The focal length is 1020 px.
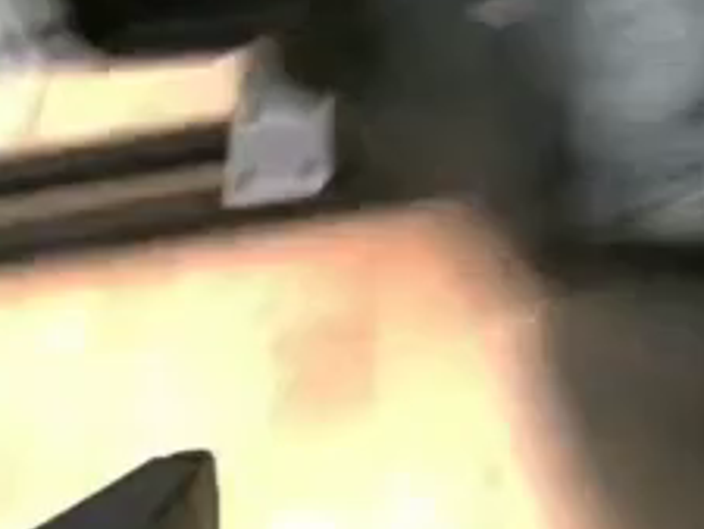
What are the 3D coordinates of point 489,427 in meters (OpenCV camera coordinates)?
(0.055, 0.065, 0.400)

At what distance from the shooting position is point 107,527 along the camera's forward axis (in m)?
0.084

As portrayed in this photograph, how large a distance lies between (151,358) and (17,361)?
68 mm

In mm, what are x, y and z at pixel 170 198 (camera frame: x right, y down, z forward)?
(-91, -33, 519)

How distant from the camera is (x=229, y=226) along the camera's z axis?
1.675 feet

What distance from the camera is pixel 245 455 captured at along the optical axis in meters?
0.416

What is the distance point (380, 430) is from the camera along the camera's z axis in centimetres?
41.0

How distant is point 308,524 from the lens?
1.268ft

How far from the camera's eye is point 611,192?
0.100m

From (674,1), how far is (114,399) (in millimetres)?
391

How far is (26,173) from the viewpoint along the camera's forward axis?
0.557m

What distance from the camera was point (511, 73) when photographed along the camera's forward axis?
102 mm

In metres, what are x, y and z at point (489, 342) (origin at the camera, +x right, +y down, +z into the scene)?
(0.059, 0.033, 0.430)

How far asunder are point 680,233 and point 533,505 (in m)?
0.289

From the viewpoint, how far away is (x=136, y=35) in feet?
0.544

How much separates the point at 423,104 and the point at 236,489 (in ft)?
1.059

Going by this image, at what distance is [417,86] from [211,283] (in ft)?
1.294

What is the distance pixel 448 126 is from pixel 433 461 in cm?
30.7
